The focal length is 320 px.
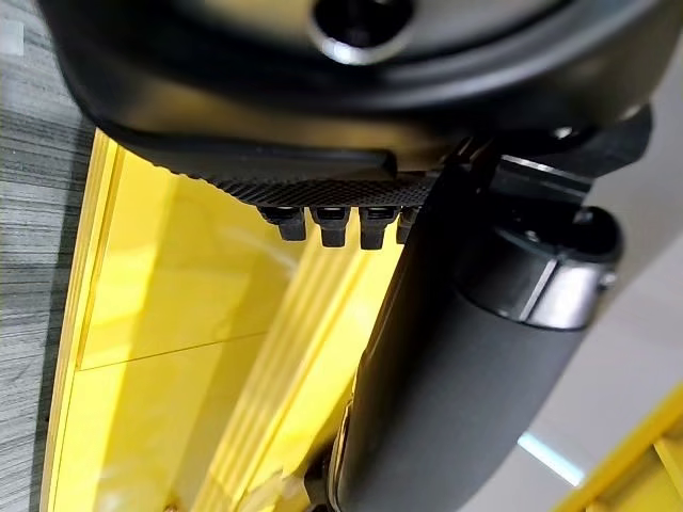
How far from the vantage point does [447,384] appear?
6.6 cm

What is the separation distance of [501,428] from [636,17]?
72 mm

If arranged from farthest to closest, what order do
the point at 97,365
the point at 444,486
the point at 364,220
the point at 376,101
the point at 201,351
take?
the point at 201,351
the point at 97,365
the point at 364,220
the point at 444,486
the point at 376,101

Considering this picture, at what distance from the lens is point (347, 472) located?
101mm

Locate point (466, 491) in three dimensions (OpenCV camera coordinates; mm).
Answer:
(28, 56, 83)

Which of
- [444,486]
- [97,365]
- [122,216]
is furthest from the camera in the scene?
[97,365]

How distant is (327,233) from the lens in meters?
0.169

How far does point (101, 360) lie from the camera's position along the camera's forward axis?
0.549m

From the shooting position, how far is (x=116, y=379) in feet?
1.934

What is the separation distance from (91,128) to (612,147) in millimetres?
728

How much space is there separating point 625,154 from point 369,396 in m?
0.072

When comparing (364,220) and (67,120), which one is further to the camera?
(67,120)

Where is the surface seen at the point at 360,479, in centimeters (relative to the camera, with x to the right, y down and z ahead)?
(0.0, 6.1, 9.5)

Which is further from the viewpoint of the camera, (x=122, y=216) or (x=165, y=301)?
(x=165, y=301)

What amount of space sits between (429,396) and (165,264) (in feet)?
1.927

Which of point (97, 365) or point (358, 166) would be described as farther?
point (97, 365)

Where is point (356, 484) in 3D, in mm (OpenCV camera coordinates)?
(-1, 64, 97)

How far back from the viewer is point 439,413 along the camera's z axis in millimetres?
71

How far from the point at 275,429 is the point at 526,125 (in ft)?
1.051

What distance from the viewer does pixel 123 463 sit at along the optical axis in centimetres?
70.9

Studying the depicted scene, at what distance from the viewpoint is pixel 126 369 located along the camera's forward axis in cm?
59.4

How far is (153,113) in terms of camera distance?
0.050 m

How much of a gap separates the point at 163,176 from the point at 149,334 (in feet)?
0.983
